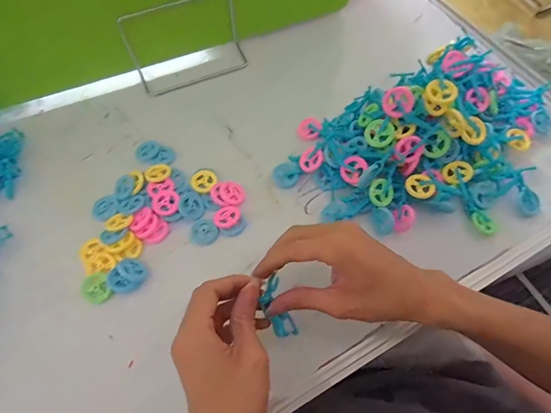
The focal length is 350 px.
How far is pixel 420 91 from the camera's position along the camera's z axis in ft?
1.175

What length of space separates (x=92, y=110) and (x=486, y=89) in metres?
0.502

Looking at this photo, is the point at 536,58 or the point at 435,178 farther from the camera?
the point at 536,58

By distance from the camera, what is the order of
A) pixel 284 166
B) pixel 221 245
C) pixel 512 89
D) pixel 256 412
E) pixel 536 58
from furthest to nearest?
1. pixel 536 58
2. pixel 512 89
3. pixel 284 166
4. pixel 221 245
5. pixel 256 412

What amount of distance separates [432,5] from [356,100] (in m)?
0.254

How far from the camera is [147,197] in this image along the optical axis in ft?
1.288

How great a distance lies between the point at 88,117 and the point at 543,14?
1.493 meters

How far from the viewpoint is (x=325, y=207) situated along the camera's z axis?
1.285 feet

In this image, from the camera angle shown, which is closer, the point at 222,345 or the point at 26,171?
the point at 222,345

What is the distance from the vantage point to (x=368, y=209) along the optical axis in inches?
14.91

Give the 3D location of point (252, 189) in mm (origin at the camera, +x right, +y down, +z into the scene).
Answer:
(-27, -20, 401)

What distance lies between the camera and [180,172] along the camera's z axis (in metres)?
0.413

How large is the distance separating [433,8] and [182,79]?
1.329 feet

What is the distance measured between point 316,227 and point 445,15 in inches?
18.25

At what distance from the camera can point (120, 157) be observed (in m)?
0.437

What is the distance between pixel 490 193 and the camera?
38.2 cm

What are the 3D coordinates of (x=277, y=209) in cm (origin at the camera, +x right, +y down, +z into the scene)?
(0.3, 0.4, 39.6)

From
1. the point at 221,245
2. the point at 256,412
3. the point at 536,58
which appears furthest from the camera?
the point at 536,58

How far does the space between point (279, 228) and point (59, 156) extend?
292 millimetres

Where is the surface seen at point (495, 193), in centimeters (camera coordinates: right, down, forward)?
(24.4, -1.5, 38.3)

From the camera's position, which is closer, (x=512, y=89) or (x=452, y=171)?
(x=452, y=171)

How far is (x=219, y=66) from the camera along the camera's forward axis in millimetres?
489

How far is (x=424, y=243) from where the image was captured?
0.373 metres
